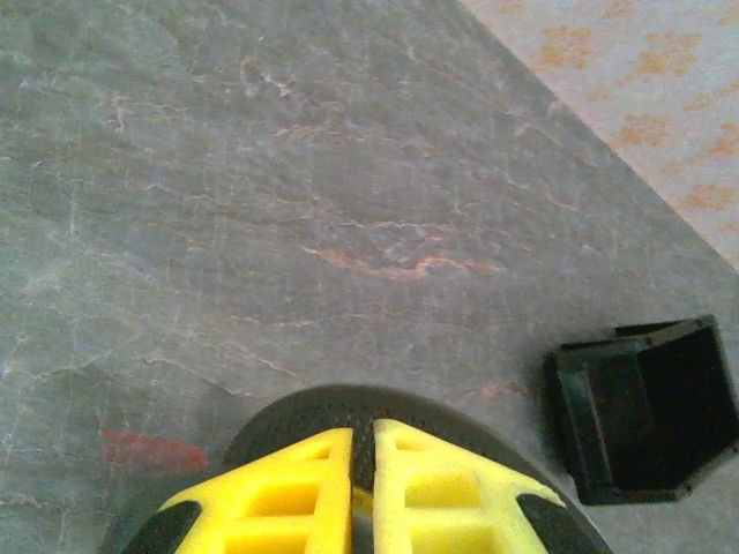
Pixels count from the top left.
Q1. depth from camera for the black box @ (648, 411)
(Unit: cm) Round it.
A1. 47 cm

Q2. Point (648, 533) vs point (66, 495), which is nearer the lens?
A2. point (66, 495)

Q3. Which is closest to the camera between point (679, 152) and point (103, 81)?
A3. point (103, 81)

Q4. Which is the closer of the two, point (73, 155) or point (554, 57)?
A4. point (73, 155)

